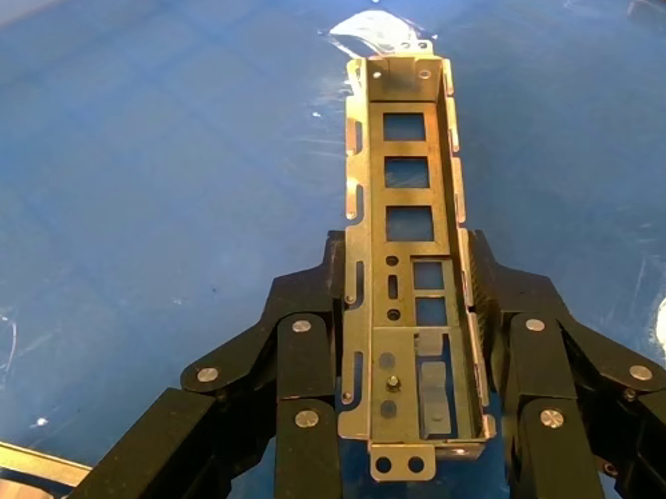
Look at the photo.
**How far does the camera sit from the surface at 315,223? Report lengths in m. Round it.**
0.19 m

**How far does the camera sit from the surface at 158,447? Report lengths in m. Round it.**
0.09 m

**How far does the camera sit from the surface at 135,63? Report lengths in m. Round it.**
0.23 m

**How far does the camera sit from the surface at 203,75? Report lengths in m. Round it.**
0.22 m

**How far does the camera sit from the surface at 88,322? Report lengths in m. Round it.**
0.17 m

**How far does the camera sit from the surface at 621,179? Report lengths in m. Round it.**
0.19 m

